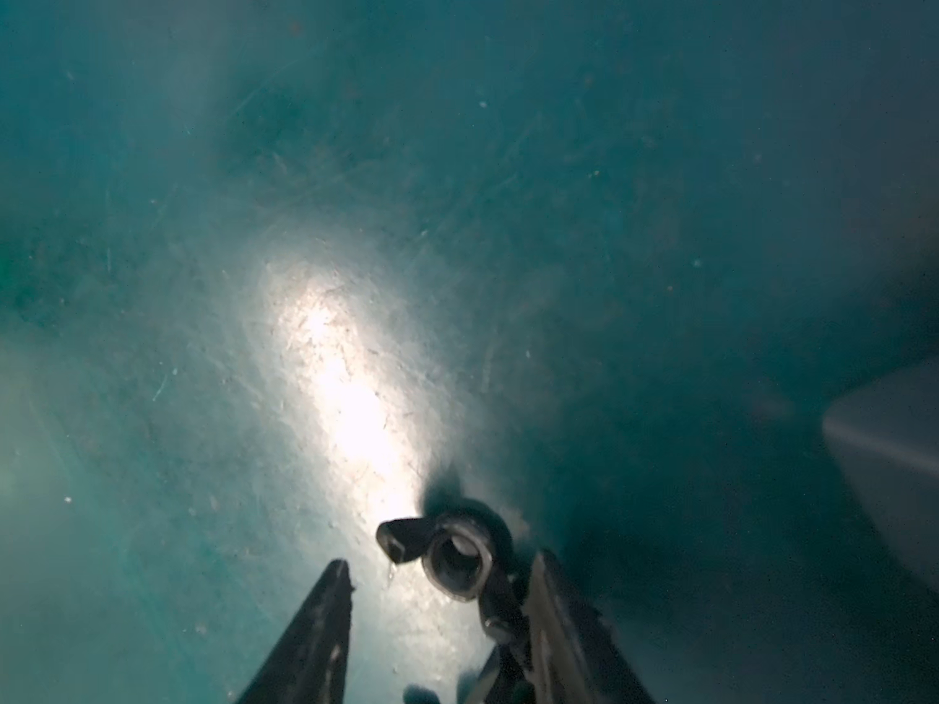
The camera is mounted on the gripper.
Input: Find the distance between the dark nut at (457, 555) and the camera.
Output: 111 mm.
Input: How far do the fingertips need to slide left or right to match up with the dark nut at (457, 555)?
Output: Right: 4 mm.
